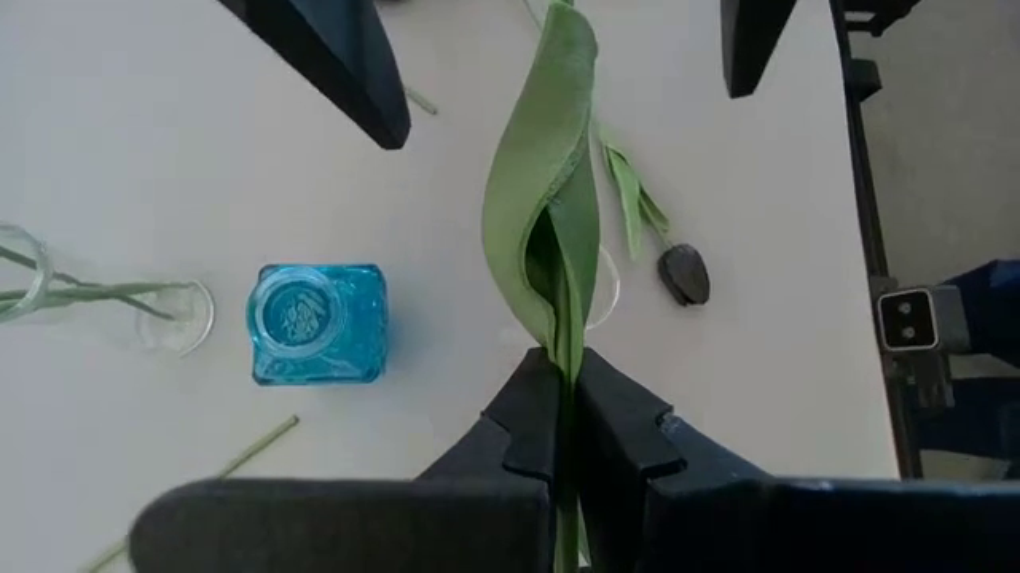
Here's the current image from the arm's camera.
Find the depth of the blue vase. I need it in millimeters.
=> around 248 mm
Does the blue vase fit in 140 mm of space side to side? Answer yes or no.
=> yes
